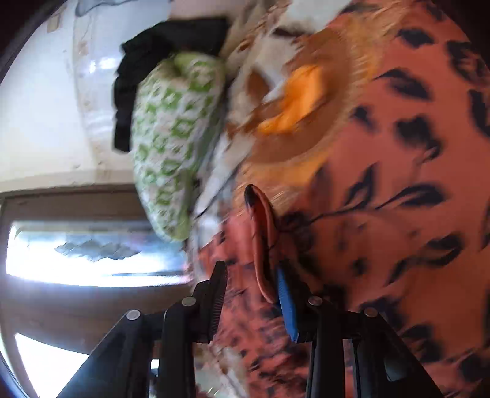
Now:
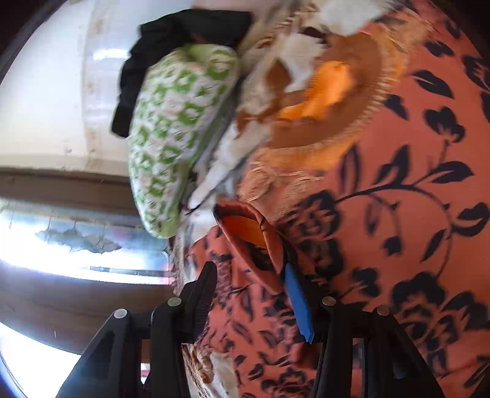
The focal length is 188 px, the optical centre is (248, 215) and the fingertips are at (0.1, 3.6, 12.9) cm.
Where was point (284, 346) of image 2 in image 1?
[277, 343]
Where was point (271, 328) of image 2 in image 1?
[264, 325]
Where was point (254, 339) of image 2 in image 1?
[254, 335]
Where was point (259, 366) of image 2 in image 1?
[258, 358]
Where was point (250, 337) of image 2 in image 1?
[251, 334]
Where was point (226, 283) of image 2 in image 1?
[231, 285]
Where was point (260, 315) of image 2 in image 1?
[257, 315]
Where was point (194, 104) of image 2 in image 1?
[184, 119]
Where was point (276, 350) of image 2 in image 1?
[270, 345]
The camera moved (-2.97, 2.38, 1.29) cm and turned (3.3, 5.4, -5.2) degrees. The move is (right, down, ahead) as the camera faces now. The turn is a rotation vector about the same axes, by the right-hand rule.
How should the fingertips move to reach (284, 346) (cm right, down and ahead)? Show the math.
Match in image 1: (277, 343)
Lens distortion: too large to triangulate
Depth ≈ 12.3 cm
Right of the camera ≈ 2.9 cm
Down from the camera ≈ 10.6 cm
Offset = (right, down, depth) − fingertips = (2.9, 10.6, 12.3) − (0.1, 3.6, 12.9) = (2.8, 7.0, -0.6) cm
Between the fingers? no
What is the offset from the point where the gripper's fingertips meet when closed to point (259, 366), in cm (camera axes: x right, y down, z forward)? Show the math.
Match in image 1: (258, 358)
Lens distortion: too large to triangulate
Depth ≈ 13.5 cm
Right of the camera ≈ 1.0 cm
Down from the camera ≈ 14.2 cm
Offset = (right, down, depth) − fingertips = (1.0, 14.2, 13.5) − (0.1, 3.6, 12.9) = (0.9, 10.6, 0.6) cm
Between the fingers? no
